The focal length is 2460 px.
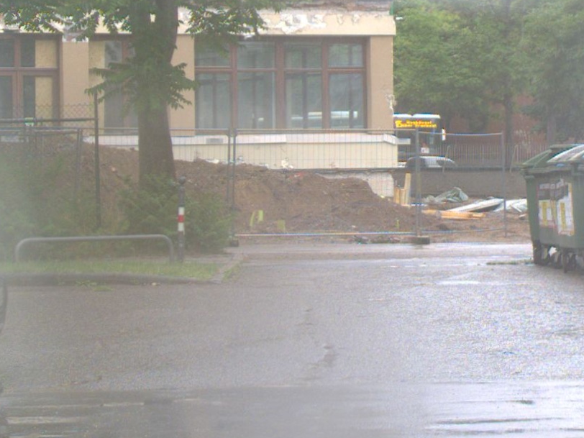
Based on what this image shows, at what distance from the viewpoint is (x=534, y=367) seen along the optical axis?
649 inches

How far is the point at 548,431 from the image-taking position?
1311cm

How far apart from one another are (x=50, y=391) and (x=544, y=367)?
3.32 metres

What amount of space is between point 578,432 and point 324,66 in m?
51.8

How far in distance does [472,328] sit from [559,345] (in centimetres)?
184

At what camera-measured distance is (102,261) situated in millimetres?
28183

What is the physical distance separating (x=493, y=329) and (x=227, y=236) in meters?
14.4

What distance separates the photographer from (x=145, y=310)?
22234 millimetres

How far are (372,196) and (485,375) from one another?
3695cm

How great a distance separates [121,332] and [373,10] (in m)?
45.5

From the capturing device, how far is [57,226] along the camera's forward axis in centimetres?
3267

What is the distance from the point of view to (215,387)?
1602 centimetres

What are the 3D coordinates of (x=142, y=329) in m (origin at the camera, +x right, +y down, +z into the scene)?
(-1.25, 0.91, 20.42)

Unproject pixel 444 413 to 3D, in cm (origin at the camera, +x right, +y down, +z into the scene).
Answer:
(87, 110, 1401)

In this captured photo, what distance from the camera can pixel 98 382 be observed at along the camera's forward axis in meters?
16.1

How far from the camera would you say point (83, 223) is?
33.3 m

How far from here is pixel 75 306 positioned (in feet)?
74.3

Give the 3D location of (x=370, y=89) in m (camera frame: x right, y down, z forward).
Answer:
(2.05, -3.38, 64.92)
